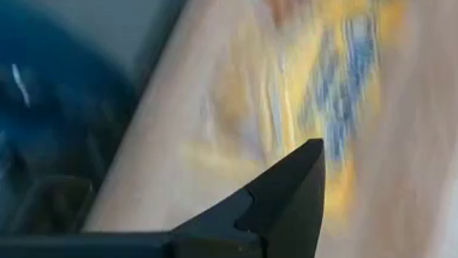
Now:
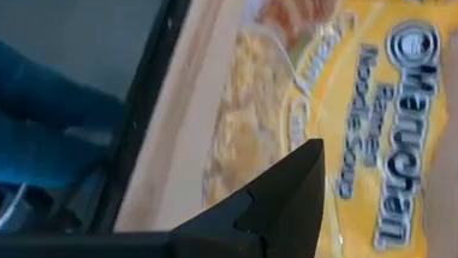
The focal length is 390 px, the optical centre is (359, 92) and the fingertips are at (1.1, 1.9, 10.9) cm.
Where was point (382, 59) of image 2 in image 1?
[338, 37]
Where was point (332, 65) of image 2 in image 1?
[303, 39]
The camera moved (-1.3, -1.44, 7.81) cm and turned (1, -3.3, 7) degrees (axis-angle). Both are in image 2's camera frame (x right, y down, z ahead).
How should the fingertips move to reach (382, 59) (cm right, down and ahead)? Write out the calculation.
Same point in image 1: (338, 37)
Lens distortion: small
With the camera's turn undone = (338, 37) rotated by (-1, 3.3, -7) degrees = (354, 46)
Parallax in x = 354 − 382 = -28 px
Pixels from centre = 354 − 359 = -5 px
Depth = (focal length × move right − pixels from centre × move ahead) / parallax = (390 × (-1.3) − (-5) × 7.81) / (-28) = (-507 − (-39.05)) / (-28) = -467.95 / (-28) = 16.7 cm
Right of the camera = (x − centre x) × depth / focal length = (382 − 359) × 16.7 / 390 = 1.0 cm
Down from the camera = (y − centre y) × depth / focal length = (59 − 92) × 16.7 / 390 = -1.4 cm
From the fingertips = (right, down, depth) − fingertips = (1.0, -1.4, 16.7) − (1.1, 1.9, 10.9) = (-0.1, -3.3, 5.8) cm
If I closed now, would that point be between the fingertips? no
